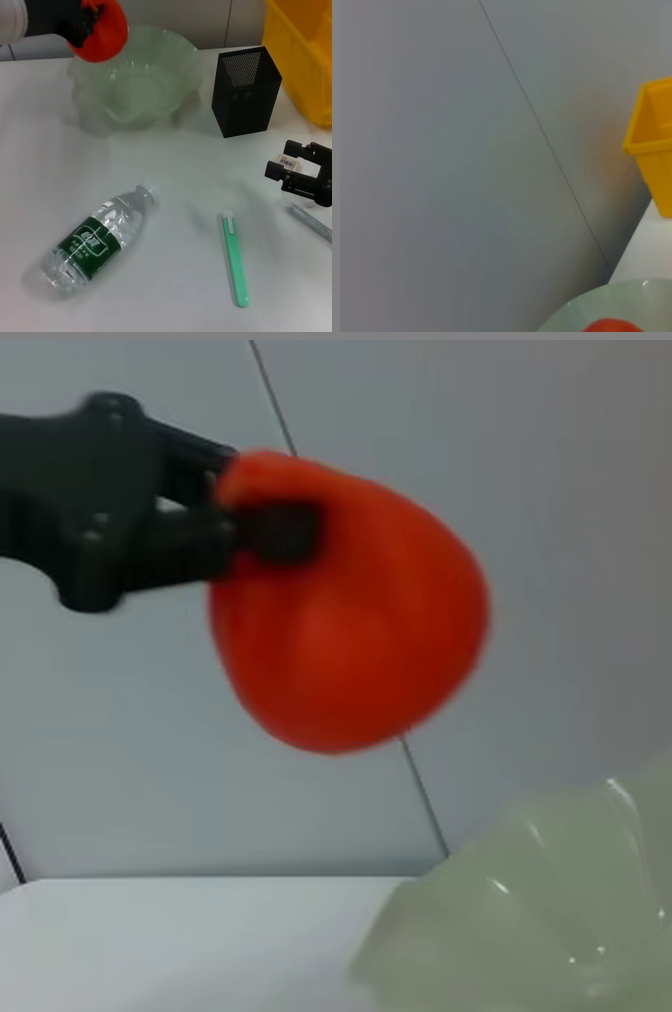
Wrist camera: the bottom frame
From the lens, the plate at pixel (637,970) is about 530 millimeters away.
From the camera's viewpoint, the farther of the point at (186,1010) and the point at (48,531) is the point at (186,1010).
Measured from the camera, the point at (236,751) sits behind the point at (485,784) by 113 millimeters.
Looking through the camera, the point at (452,758) is about 683 millimeters away.
The distance between the lens and the point at (248,379) is 671 millimeters.
The distance from the camera to the point at (400,431) is 625 millimeters.
